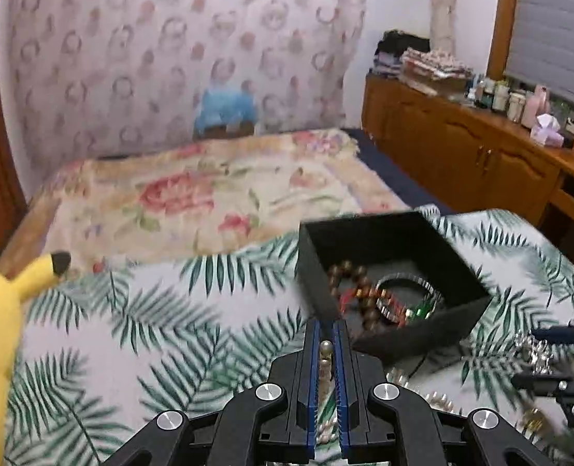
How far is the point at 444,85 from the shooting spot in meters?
1.46

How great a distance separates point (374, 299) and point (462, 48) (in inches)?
83.03

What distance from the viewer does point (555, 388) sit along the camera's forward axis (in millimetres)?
152

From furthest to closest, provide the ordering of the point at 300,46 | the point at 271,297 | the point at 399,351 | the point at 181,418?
the point at 300,46, the point at 271,297, the point at 399,351, the point at 181,418

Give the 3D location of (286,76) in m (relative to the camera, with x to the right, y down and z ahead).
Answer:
(-0.029, -1.009, 1.883)

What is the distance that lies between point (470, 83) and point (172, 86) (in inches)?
69.73

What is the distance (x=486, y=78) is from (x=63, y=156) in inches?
104.44

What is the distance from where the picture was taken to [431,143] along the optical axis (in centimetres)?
158.1

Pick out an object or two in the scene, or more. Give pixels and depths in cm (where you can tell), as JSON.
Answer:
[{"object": "wooden cabinet run", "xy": [483, 157], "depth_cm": 125.6}, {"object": "pearl necklace", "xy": [326, 357]}, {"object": "open box", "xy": [431, 331], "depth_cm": 20.8}, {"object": "floral cover", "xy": [203, 199], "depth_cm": 98.7}]

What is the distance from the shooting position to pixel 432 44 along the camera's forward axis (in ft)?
5.48

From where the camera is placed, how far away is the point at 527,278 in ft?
0.99

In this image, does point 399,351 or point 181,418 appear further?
point 399,351

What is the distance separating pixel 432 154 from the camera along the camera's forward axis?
62.70 inches

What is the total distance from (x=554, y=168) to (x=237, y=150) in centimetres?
129.5

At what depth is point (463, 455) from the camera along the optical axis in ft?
0.18

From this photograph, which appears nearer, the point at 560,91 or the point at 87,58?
the point at 560,91

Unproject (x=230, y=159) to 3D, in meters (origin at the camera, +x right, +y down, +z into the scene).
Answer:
(-0.227, -0.288, 1.225)

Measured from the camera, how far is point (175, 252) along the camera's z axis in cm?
76.0
